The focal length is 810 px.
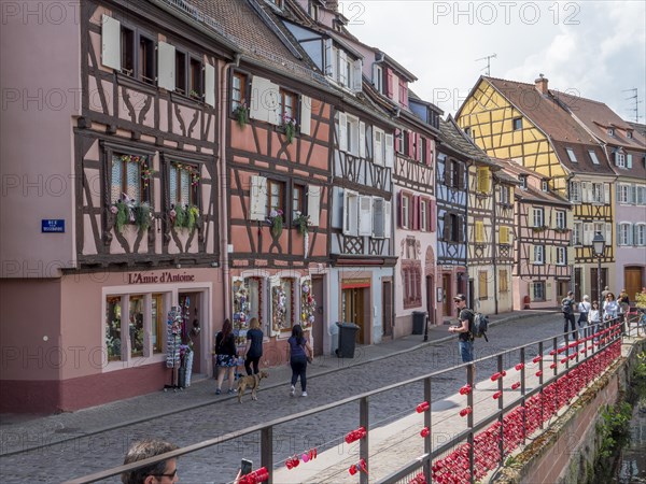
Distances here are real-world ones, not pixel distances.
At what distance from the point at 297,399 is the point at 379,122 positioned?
45.0ft

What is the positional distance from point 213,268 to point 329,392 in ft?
12.6

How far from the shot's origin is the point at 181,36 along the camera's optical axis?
16219 millimetres

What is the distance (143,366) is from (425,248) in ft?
62.0

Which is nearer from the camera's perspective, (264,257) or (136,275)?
(136,275)

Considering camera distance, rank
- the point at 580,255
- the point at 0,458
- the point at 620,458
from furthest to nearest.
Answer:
the point at 580,255, the point at 620,458, the point at 0,458

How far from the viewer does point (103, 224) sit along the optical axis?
13789 mm

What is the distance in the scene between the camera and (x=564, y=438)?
11.4 metres

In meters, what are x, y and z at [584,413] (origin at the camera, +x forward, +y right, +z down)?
(13.36, 4.30, 2.83)

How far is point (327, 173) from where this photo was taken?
22.8 metres

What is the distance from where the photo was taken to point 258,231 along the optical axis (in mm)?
19234

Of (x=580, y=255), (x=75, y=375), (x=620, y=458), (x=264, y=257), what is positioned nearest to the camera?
(x=75, y=375)

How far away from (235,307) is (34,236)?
19.0 ft

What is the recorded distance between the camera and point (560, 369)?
511 inches

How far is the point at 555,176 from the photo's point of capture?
1983 inches

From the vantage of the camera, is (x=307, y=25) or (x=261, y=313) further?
(x=307, y=25)

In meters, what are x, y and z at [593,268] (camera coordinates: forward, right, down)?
(52.16, 17.42, 1.70)

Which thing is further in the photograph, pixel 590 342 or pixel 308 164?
pixel 308 164

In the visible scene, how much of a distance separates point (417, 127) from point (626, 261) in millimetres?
29274

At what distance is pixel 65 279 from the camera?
13.1 metres

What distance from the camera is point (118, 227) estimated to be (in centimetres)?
1409

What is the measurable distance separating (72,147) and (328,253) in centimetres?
1089

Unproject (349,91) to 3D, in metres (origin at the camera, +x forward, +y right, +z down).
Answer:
(25.14, 0.82, -4.66)
